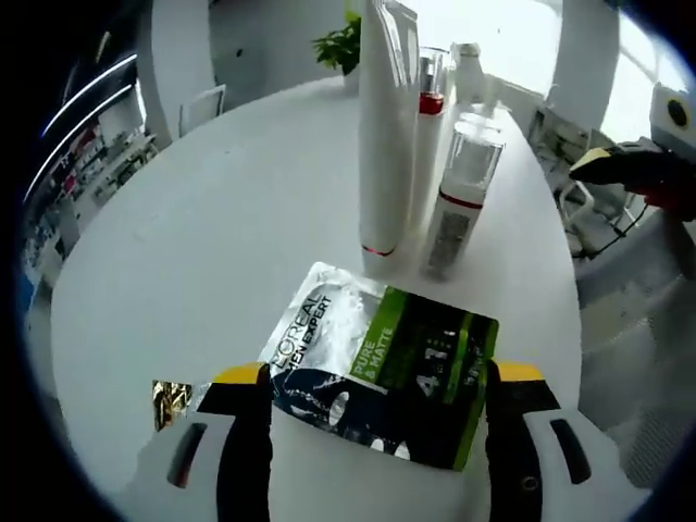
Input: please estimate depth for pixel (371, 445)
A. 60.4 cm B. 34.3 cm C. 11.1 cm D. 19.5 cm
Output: C.
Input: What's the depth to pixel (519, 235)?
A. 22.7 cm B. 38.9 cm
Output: A.
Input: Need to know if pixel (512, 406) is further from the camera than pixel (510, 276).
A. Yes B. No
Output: B.
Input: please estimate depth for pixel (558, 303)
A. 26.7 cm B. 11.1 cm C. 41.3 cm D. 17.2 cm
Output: D.
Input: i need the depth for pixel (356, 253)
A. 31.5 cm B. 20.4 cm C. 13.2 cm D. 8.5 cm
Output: B.
